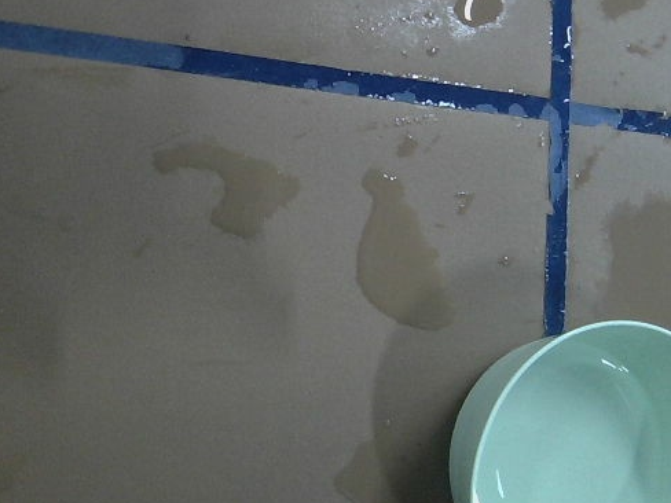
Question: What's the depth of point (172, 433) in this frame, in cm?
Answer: About 23.4 cm

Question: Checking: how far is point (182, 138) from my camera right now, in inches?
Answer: About 9.3 in

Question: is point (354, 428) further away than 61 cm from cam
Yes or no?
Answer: No

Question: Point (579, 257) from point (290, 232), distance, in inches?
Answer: About 5.0 in

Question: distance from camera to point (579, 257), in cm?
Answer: About 27.4 cm

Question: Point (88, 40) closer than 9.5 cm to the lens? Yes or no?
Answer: No

